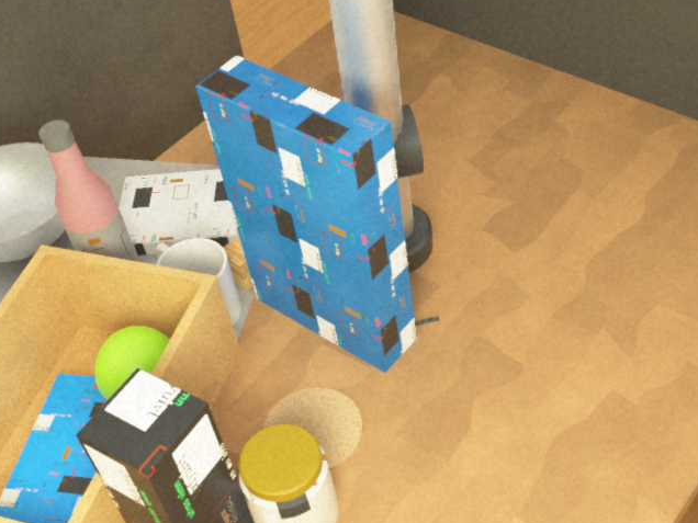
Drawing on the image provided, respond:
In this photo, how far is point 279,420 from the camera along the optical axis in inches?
40.83

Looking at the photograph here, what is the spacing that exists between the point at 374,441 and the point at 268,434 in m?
0.142

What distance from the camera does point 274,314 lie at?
1.139 metres

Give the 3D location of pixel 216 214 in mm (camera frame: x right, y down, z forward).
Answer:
(-156, -56, 1228)

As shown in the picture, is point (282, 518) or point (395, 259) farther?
point (395, 259)

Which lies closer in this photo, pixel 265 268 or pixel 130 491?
pixel 130 491

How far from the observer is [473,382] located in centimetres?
104.4

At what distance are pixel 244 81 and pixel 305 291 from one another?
237 mm

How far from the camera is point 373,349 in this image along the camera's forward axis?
1.046m

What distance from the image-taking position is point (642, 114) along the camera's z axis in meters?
1.291

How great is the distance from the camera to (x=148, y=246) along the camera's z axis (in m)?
1.215

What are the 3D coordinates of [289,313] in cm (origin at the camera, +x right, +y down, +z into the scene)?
(-6.5, 5.6, 112.4)

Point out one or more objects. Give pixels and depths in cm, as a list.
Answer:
- jar (288, 484): 87.3 cm
- box (166, 463): 78.0 cm
- bottle (85, 199): 107.1 cm

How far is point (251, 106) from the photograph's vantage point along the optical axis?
909mm

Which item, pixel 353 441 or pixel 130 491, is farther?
pixel 353 441

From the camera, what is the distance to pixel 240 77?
940mm

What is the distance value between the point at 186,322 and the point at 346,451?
7.80 inches

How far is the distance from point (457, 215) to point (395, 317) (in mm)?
224
